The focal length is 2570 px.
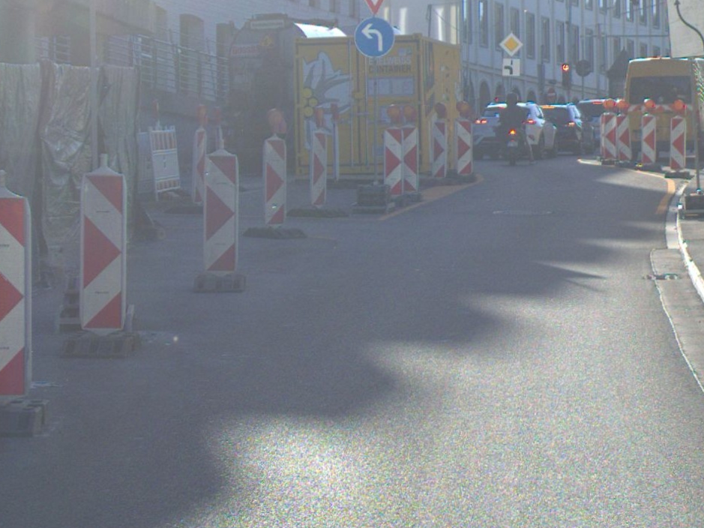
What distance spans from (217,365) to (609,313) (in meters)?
4.71

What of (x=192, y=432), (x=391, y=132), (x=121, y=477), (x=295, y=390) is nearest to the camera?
(x=121, y=477)

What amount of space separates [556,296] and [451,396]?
7.06 metres

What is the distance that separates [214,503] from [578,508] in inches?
59.2

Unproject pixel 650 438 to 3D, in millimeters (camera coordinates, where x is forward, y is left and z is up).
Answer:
(12987, -1509, -878)

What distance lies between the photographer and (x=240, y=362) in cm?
1643

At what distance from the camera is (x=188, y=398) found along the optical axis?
14.5 metres

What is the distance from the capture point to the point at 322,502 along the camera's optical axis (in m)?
10.7

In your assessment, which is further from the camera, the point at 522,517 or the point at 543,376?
the point at 543,376

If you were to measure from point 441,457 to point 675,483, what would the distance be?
1260 millimetres

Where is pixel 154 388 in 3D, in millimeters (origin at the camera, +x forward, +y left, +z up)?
(14947, 1141, -717)

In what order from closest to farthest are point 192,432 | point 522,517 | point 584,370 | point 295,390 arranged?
point 522,517, point 192,432, point 295,390, point 584,370

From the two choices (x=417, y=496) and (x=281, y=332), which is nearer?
(x=417, y=496)

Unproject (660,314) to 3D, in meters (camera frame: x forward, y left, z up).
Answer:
(20.04, -2.41, -0.39)

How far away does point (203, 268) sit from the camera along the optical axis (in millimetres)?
25019

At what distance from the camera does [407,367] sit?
646 inches

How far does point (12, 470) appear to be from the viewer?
11648 millimetres

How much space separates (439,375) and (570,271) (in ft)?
30.3

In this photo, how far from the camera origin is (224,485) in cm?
1129

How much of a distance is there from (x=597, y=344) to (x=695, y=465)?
5722 millimetres

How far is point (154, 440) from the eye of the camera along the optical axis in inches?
504

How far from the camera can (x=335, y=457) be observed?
12.2m

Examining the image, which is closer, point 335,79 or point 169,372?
point 169,372
